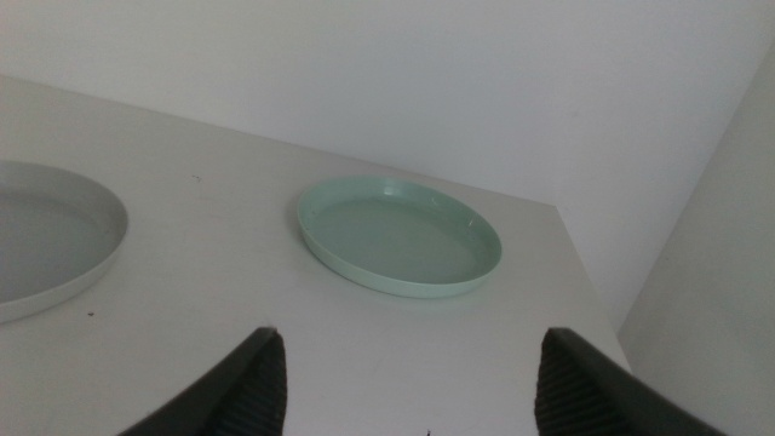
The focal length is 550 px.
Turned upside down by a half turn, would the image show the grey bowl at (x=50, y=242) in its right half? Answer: yes
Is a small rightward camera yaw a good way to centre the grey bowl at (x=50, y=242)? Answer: no
